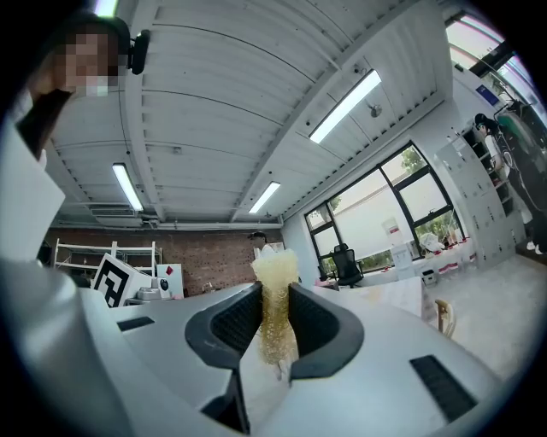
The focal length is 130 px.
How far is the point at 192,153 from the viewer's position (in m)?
1.710

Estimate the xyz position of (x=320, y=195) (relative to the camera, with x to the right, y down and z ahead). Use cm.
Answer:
(130.7, -74.6, 365.5)

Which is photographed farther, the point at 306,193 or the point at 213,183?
the point at 306,193

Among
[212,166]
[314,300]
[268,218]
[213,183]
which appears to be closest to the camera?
[314,300]

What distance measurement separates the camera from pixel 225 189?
276.6cm

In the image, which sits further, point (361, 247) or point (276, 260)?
point (361, 247)

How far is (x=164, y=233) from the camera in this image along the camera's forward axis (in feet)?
9.507

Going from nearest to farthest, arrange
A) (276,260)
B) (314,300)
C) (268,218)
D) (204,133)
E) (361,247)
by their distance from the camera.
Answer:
(314,300)
(276,260)
(204,133)
(361,247)
(268,218)

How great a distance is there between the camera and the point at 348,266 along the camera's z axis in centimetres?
262.6

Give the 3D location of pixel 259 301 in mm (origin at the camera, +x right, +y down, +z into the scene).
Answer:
(-13, 67, 96)

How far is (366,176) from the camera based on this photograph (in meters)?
2.748

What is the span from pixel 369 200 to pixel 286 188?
211.1cm

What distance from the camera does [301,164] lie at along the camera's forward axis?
102.31 inches

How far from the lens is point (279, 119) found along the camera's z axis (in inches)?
62.63

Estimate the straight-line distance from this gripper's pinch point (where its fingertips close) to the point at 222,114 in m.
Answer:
1.993

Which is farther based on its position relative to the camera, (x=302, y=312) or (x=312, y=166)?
(x=312, y=166)

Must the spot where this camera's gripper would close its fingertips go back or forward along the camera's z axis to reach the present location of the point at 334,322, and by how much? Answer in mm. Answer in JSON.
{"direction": "back", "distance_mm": 55}

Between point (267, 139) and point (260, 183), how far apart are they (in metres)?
1.119

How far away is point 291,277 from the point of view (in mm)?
104

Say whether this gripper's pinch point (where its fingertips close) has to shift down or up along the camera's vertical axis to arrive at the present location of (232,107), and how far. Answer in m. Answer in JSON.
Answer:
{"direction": "up", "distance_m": 1.475}

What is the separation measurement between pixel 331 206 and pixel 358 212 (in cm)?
86.5

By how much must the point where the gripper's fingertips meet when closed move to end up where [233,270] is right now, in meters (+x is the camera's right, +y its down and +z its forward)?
(-1.218, 1.433, 3.433)

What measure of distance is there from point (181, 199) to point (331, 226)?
403.0cm

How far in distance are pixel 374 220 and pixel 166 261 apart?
5264 millimetres

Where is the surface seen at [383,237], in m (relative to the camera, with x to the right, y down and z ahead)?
(2.434, 0.395, 2.417)

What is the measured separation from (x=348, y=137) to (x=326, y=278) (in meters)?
3.571

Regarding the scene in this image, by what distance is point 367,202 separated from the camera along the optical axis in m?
2.778
